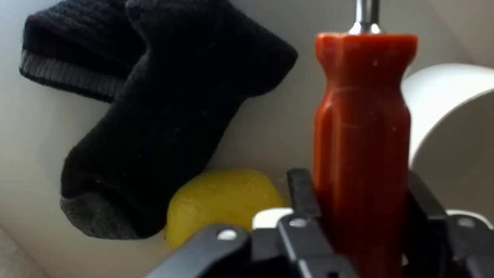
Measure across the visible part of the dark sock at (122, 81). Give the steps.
Physical size ~ 12.4 cm
Opposite edges: (44, 9), (209, 160)
Size in pixels = sqrt((209 - 44)**2 + (160 - 9)**2) = 224 px
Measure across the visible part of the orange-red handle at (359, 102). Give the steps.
Physical size ~ 2.4 cm
Opposite edges: (322, 100), (406, 106)
Size in pixels = sqrt((406 - 322)**2 + (106 - 100)**2) = 84 px
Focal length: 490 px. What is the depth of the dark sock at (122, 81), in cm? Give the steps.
Depth = focal length * physical size / size in pixels = 490 * 12.4 / 224 = 27.1 cm
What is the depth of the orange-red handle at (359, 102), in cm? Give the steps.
Depth = focal length * physical size / size in pixels = 490 * 2.4 / 84 = 14.0 cm
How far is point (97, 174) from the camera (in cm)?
29.5
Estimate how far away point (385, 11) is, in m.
0.288
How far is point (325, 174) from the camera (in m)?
0.147
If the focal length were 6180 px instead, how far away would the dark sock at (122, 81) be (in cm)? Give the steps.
Depth = focal length * physical size / size in pixels = 6180 * 12.4 / 224 = 342.1 cm
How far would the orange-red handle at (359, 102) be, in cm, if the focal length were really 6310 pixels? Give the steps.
Depth = focal length * physical size / size in pixels = 6310 * 2.4 / 84 = 180.3 cm
